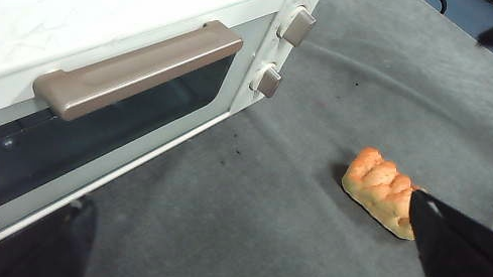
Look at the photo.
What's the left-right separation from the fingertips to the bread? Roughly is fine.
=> right by 13 centimeters
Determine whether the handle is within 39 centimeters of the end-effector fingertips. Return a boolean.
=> true
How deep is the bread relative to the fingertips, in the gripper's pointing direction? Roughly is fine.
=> about 31 centimeters
